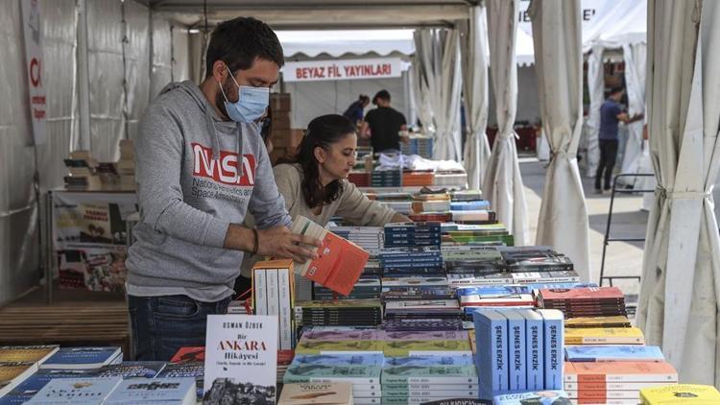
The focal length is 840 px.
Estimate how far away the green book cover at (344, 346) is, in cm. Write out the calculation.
Edges: (296, 347), (382, 345)
Physical span ≈ 24.0 cm
Apparent span = sqrt((382 - 296)^2 + (347 - 345)^2) = 86 px
Distance from the camera = focal length * physical span / apparent span = 840 * 24.0 / 86 = 234.4 cm
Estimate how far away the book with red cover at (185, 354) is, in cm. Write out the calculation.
Edges: (170, 359), (204, 356)
Physical span ≈ 9.8 cm
Apparent span = sqrt((204 - 170)^2 + (359 - 356)^2) = 34 px
Distance from the camera = focal length * physical span / apparent span = 840 * 9.8 / 34 = 242.1 cm
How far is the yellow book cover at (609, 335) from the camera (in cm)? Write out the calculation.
Edges: (564, 336), (643, 335)
Physical span ≈ 22.2 cm
Apparent span = sqrt((643 - 564)^2 + (336 - 335)^2) = 79 px
Distance from the camera = focal length * physical span / apparent span = 840 * 22.2 / 79 = 236.1 cm
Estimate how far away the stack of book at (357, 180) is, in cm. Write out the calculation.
Edges: (347, 178), (370, 178)
Physical span ≈ 17.0 cm
Apparent span = 370 - 347 = 23 px
Distance from the camera = focal length * physical span / apparent span = 840 * 17.0 / 23 = 620.9 cm
